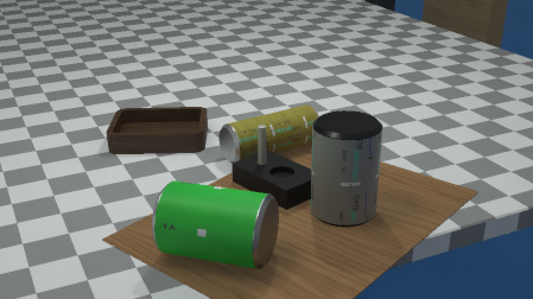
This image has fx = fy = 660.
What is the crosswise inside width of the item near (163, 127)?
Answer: approximately 87 millimeters
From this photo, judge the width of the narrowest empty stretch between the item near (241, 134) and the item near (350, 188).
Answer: approximately 121 millimeters
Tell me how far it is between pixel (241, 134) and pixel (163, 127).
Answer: approximately 173 millimeters
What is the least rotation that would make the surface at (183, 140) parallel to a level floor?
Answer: approximately 88 deg
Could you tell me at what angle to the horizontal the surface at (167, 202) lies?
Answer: approximately 35 deg
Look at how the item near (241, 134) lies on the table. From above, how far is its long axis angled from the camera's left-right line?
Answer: approximately 32 deg
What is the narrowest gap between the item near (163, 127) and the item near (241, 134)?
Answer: approximately 33 millimeters
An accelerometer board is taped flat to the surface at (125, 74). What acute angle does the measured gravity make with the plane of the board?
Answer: approximately 90 deg
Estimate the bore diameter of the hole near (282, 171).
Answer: approximately 30 millimeters
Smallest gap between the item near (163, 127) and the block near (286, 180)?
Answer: approximately 102 millimeters
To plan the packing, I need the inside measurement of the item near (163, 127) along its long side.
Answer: approximately 117 millimeters
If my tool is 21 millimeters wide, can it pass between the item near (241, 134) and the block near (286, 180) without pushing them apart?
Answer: nope
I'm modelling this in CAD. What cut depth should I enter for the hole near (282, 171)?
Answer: approximately 7 millimeters
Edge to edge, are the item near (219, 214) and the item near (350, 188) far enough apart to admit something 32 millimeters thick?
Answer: yep
